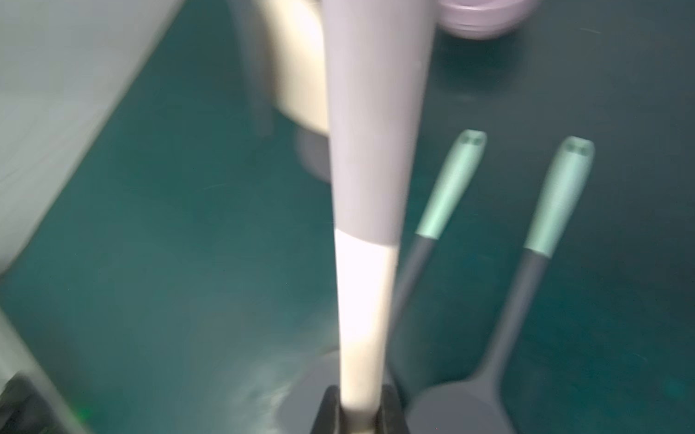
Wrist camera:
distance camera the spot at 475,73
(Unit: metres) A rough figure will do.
0.35 metres
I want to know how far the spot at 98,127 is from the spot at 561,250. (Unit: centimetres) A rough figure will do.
67 centimetres
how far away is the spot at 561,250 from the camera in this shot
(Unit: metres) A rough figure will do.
0.27 metres
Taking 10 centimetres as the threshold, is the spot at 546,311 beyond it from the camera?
yes
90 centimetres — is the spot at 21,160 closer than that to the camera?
yes
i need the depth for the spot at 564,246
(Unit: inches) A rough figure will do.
11 inches
